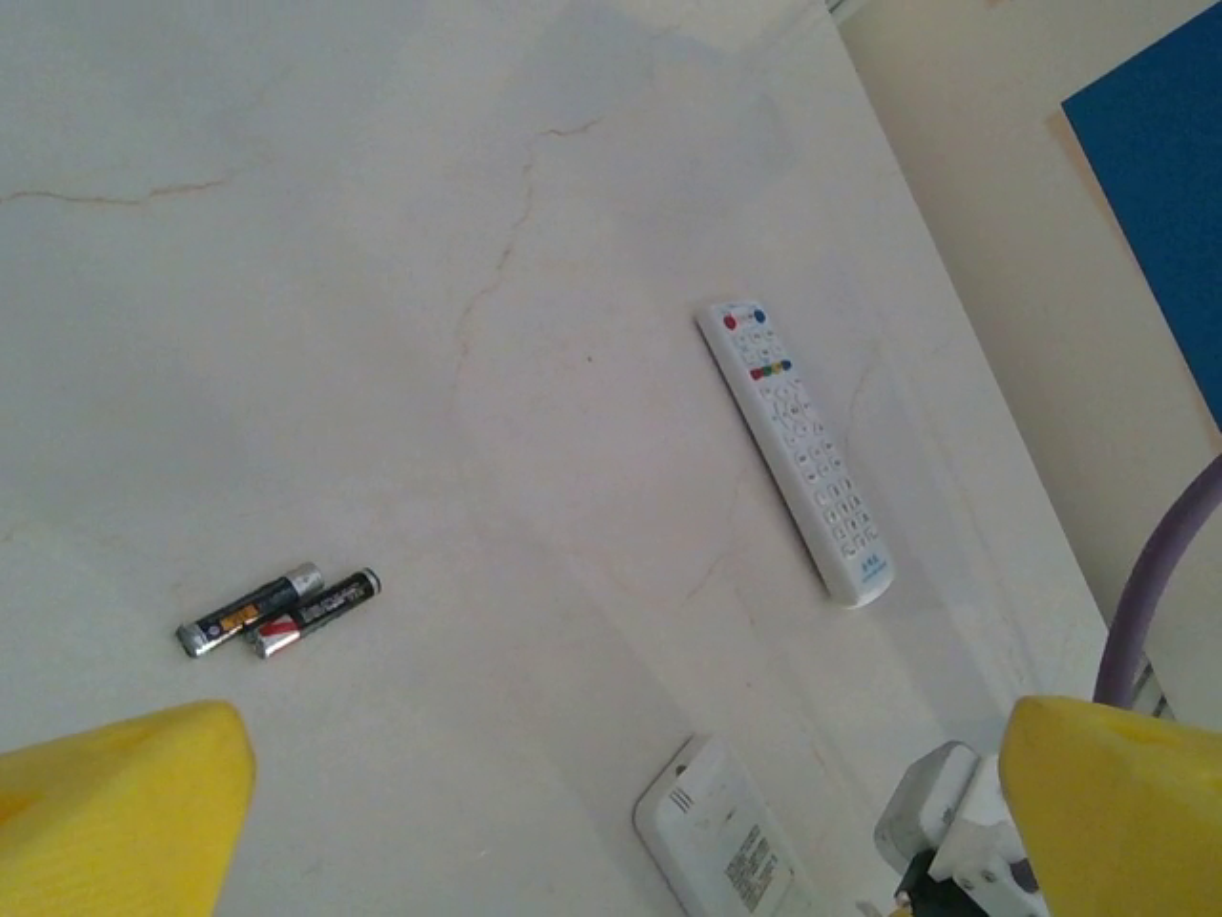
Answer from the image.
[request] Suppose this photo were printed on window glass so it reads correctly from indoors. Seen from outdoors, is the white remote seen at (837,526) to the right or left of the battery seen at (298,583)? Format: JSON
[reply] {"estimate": "left"}
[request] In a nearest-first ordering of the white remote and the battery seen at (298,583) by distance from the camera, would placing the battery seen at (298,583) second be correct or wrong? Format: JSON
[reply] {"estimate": "wrong"}
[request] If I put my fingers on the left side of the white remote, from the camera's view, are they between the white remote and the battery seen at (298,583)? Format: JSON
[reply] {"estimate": "yes"}
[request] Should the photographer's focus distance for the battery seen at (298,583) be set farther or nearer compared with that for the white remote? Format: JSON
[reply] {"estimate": "nearer"}
